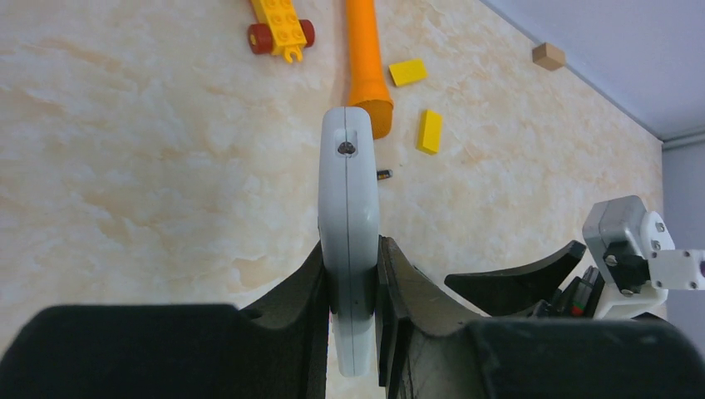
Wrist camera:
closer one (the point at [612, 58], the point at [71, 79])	The point at [71, 79].
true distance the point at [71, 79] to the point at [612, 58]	77.3 centimetres.
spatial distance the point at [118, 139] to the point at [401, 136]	28.2 centimetres.
